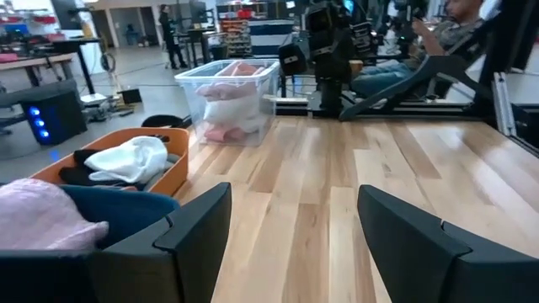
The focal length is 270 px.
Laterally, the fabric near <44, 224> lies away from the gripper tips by 151mm to the left.
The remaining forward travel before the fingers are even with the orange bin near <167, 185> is 264mm.
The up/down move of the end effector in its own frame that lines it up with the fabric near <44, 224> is 43mm down.
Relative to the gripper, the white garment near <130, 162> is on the left.
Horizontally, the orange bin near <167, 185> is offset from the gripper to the left.
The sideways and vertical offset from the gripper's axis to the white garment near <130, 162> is 205mm to the left and 83mm down.
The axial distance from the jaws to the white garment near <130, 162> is 249mm.
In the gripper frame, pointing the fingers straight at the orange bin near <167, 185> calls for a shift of 165mm to the left and 125mm down.
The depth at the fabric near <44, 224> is 167mm.
